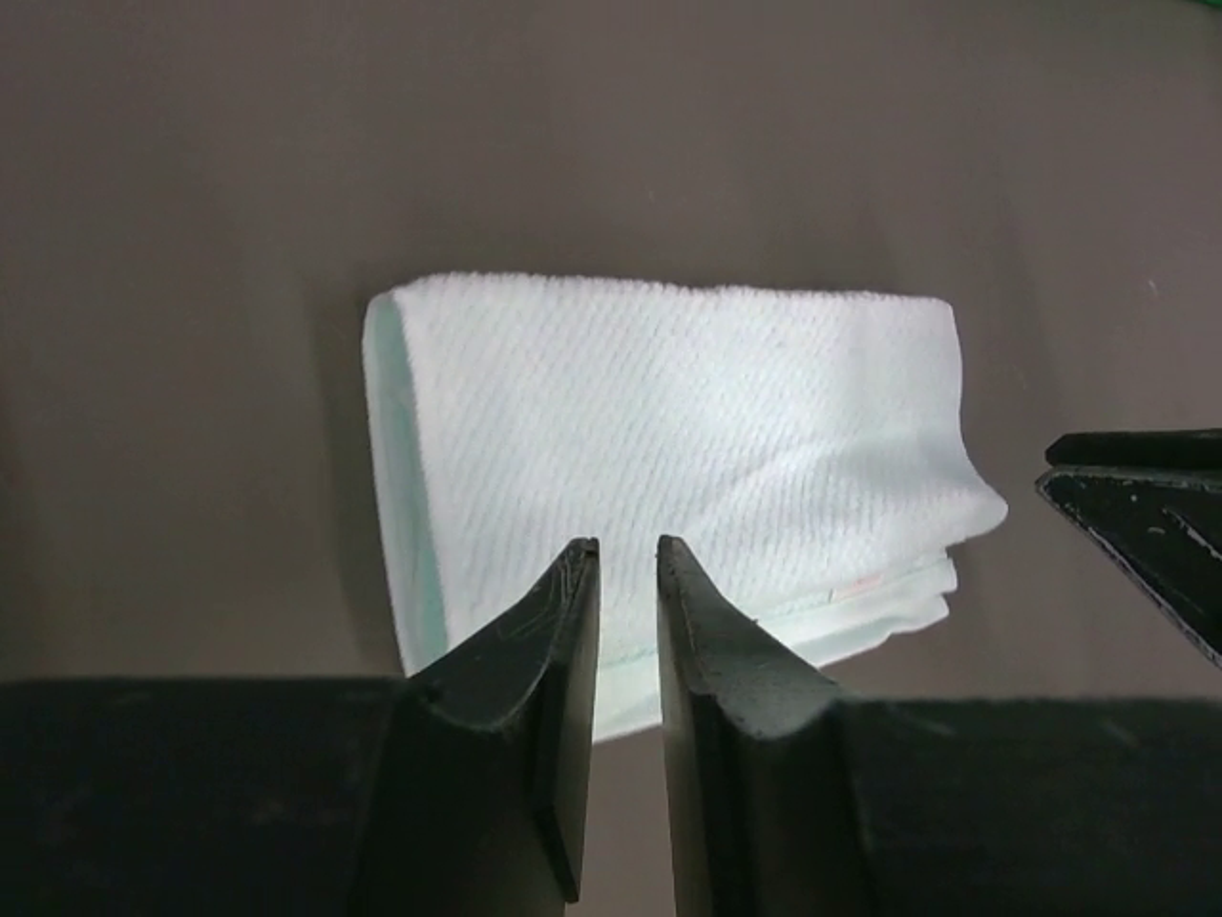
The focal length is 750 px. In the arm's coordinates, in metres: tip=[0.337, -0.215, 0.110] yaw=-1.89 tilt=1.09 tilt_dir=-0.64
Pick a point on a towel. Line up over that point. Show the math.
Towel: pixel (774, 428)
Going straight down, the gripper lands at: (505, 556)
Offset right in the image ≈ 0.109 m
Offset up in the image ≈ 0.047 m
Image right, in the arm's axes = (cos(yaw), sin(yaw)) = (cos(-1.89), sin(-1.89)) = (-0.314, -0.949)
Image up, in the arm's axes = (-sin(yaw), cos(yaw)) = (0.949, -0.314)
Move = offset right × image right + offset up × image up = 0.109 × (-0.314, -0.949) + 0.047 × (0.949, -0.314) = (0.010, -0.118) m
New position = tip + move = (0.337, -0.215) + (0.010, -0.118) = (0.347, -0.333) m
Length of the move = √(0.010² + (-0.118)²) = 0.118 m
Already lined up (within 0.02 m)? 0.118 ≥ 0.02, so no
